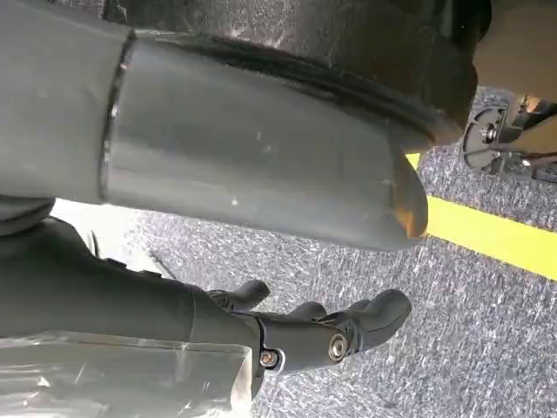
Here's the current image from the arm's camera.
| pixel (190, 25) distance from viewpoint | 0.081 m |
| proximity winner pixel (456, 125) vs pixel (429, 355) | pixel (456, 125) |
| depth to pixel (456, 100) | 0.093 m |
